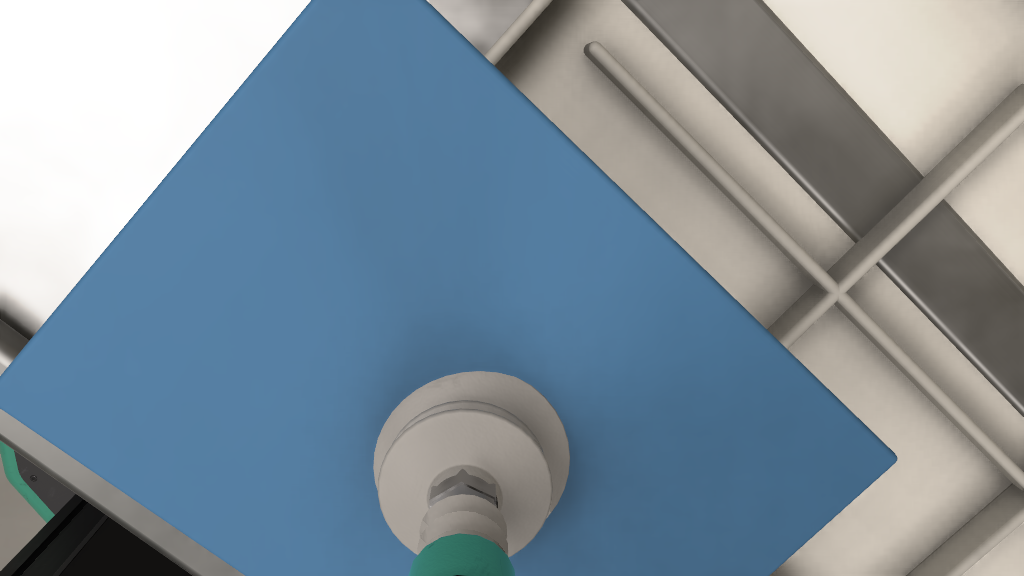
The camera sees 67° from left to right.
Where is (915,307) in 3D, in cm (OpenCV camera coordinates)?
(13.6, 0.7, 26.0)

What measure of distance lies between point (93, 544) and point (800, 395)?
0.755 metres

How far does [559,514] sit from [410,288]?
0.062m

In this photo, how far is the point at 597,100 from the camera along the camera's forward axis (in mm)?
238

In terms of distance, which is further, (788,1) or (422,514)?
(788,1)

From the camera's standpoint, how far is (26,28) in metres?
0.234

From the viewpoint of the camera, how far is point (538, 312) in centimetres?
16.1

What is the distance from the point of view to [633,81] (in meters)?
0.224

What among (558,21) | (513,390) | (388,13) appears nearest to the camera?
(388,13)

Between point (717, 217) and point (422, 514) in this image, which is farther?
point (717, 217)

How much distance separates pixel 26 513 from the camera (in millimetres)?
1196

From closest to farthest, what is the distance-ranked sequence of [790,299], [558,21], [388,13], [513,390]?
[388,13] < [513,390] < [558,21] < [790,299]

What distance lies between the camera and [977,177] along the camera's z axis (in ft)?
0.820

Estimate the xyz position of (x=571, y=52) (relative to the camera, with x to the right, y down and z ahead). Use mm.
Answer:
(18, -71, 234)

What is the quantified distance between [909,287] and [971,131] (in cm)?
5.3

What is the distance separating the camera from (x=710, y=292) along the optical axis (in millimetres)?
163

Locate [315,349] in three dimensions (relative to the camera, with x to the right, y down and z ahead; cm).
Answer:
(-4.1, 1.3, 16.0)

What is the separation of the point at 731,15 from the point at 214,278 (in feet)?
0.549

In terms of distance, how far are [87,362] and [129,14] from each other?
5.05 inches

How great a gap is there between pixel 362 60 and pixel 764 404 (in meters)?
0.111

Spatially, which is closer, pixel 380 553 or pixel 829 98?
pixel 380 553

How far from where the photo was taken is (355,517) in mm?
172

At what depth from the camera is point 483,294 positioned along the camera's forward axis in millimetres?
159
